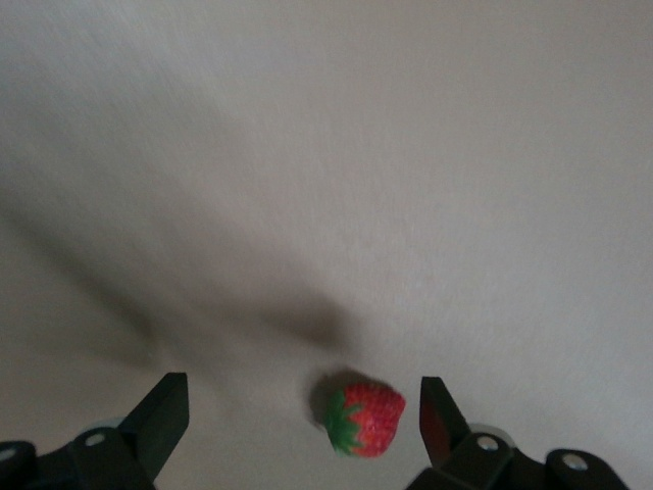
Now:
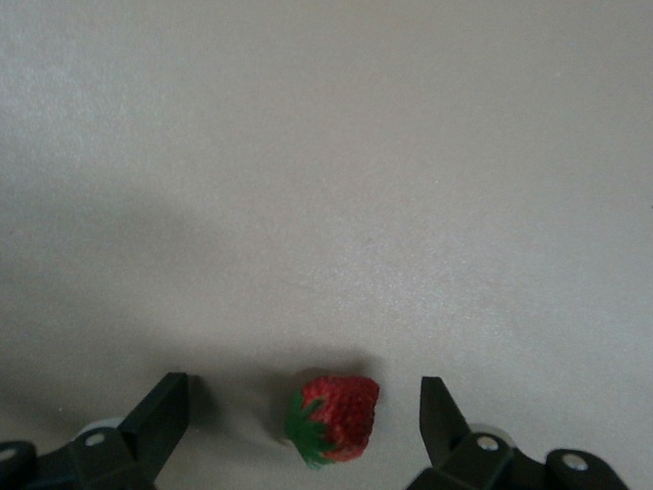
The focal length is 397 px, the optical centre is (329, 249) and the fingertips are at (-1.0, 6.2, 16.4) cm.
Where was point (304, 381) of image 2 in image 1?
[345, 383]
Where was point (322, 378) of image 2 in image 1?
[362, 386]
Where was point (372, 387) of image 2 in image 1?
[403, 404]
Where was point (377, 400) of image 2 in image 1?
[404, 415]
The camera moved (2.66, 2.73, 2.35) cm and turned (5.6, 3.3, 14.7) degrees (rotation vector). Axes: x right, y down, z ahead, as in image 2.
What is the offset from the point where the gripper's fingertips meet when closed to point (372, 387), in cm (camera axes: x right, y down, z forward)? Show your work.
In image 1: (403, 404)
Lens distortion: small
With the camera's turn undone = (403, 404) rotated by (-5.6, -3.3, -14.7) degrees = (425, 426)
Disparity in x = 425 - 372 = 53 px
Pixels from centre = 425 - 329 = 96 px
Depth = (focal length * move right - pixels from centre * move ahead) / disparity = (397 * 2.66 - 96 * 2.35) / 53 = (1056.02 - 225.6) / 53 = 830.42 / 53 = 15.7 cm
Right of the camera = (x - centre x) * depth / focal length = (372 - 329) * 15.7 / 397 = 1.7 cm
Down from the camera = (y - centre y) * depth / focal length = (387 - 249) * 15.7 / 397 = 5.5 cm
Offset = (right, down, depth) - fingertips = (1.7, 5.5, 15.7) - (-1.0, 6.2, 16.4) = (2.7, -0.7, -0.7) cm
Between the fingers? maybe
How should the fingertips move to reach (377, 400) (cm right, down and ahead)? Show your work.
In image 1: (404, 415)
Lens distortion: small
With the camera's turn undone = (404, 415) rotated by (-5.6, -3.3, -14.7) degrees = (429, 437)
Disparity in x = 429 - 377 = 52 px
Pixels from centre = 429 - 329 = 100 px
Depth = (focal length * move right - pixels from centre * move ahead) / disparity = (397 * 2.66 - 100 * 2.35) / 52 = (1056.02 - 235) / 52 = 821.02 / 52 = 15.8 cm
Right of the camera = (x - centre x) * depth / focal length = (377 - 329) * 15.8 / 397 = 1.9 cm
Down from the camera = (y - centre y) * depth / focal length = (400 - 249) * 15.8 / 397 = 6.0 cm
Offset = (right, down, depth) - fingertips = (1.9, 6.0, 15.8) - (-1.0, 6.2, 16.4) = (2.9, -0.2, -0.6) cm
Between the fingers? maybe
